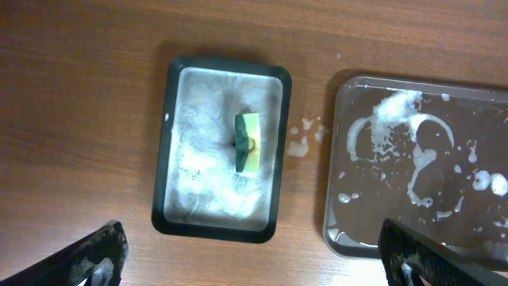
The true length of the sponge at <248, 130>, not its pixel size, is 89 millimeters.
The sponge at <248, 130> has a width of 37 millimeters.
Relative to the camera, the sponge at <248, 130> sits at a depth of 381 millimeters.
